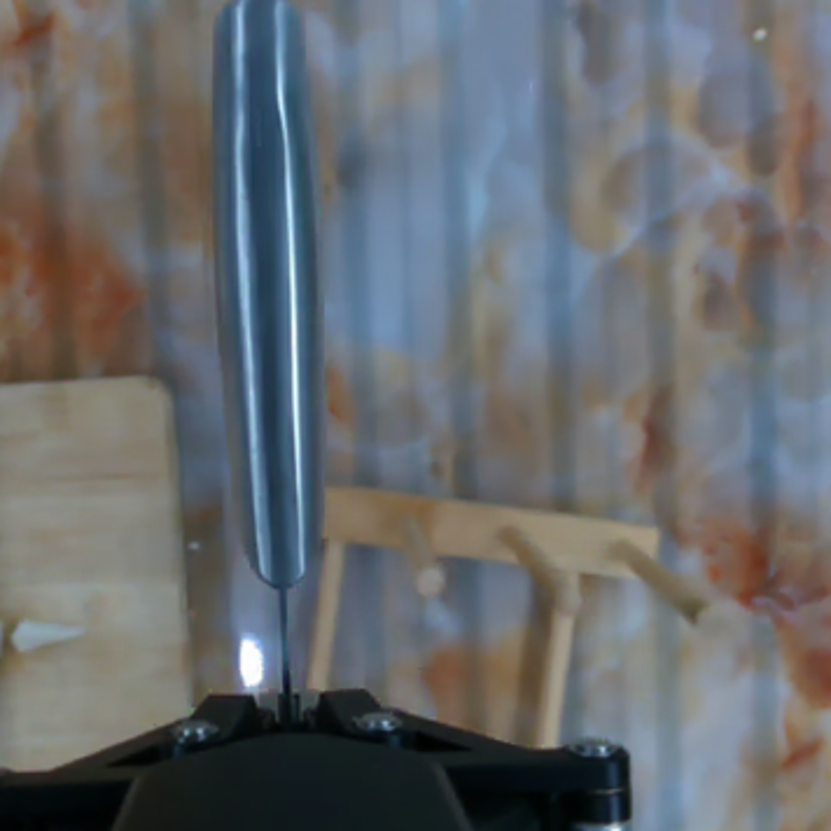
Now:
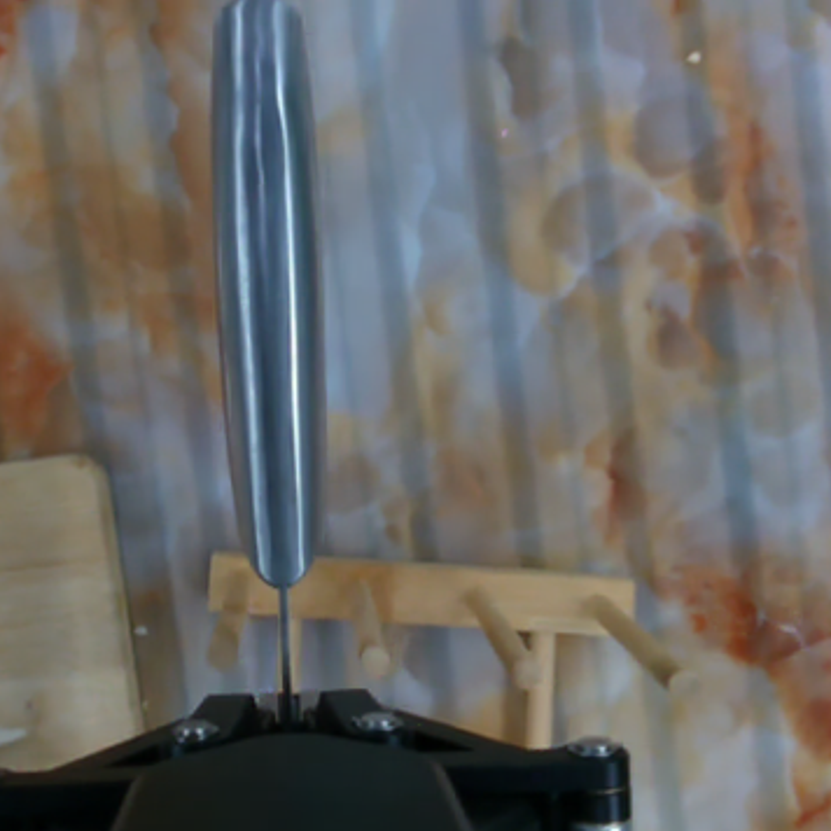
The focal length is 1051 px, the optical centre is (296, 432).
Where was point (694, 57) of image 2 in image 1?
[760, 33]
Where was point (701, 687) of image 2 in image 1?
[710, 632]
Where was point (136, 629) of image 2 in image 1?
[190, 543]
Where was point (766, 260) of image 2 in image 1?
[810, 233]
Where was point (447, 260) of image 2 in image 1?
[508, 214]
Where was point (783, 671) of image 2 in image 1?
[787, 622]
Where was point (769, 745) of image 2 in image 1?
[766, 690]
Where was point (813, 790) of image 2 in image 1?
[802, 734]
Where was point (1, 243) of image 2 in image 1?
[85, 169]
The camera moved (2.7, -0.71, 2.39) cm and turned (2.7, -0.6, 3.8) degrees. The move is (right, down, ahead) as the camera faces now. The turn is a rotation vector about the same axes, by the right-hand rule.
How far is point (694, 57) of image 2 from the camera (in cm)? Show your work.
Match in image 1: (760, 33)
Lens distortion: small
Without the rotation = (760, 33) rotated by (-2.7, 0.6, -3.8) degrees = (740, 57)
Parallax in x = 740 - 694 = 46 px
Pixels from centre = 740 - 296 = 444 px
Depth = (focal length * move right - pixels from centre * move ahead) / parallax = (1051 * 2.7 - 444 * 2.39) / 46 = (2837.7 - 1061.16) / 46 = 1776.54 / 46 = 38.6 cm
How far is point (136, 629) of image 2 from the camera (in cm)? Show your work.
Match in image 1: (190, 543)
Lens distortion: small
Without the rotation = (190, 543) rotated by (-2.7, 0.6, -3.8) degrees = (210, 600)
Parallax in x = 210 - 136 = 74 px
Pixels from centre = 210 - 296 = -86 px
Depth = (focal length * move right - pixels from centre * move ahead) / parallax = (1051 * 2.7 - (-86) * 2.39) / 74 = (2837.7 - (-205.54)) / 74 = 3043.24 / 74 = 41.1 cm
